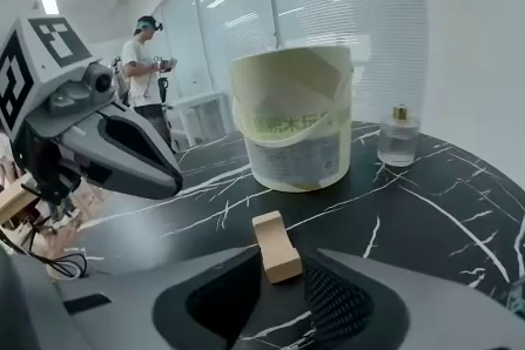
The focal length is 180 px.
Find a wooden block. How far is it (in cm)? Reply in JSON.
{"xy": [278, 248], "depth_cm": 15.3}
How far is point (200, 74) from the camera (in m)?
2.08
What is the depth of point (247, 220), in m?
0.22
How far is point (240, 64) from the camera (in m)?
0.19
